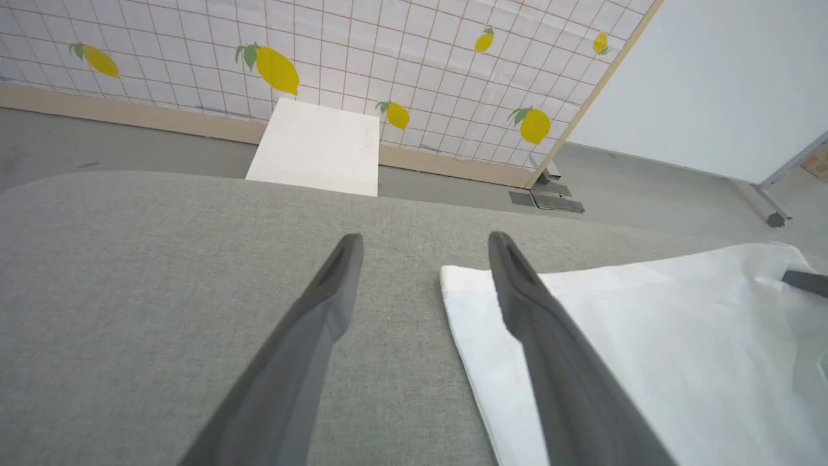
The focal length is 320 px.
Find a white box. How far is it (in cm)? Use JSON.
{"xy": [317, 148], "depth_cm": 62.3}
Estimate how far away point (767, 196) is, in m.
1.314
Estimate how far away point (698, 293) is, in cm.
27.4
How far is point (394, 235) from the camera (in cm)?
25.7
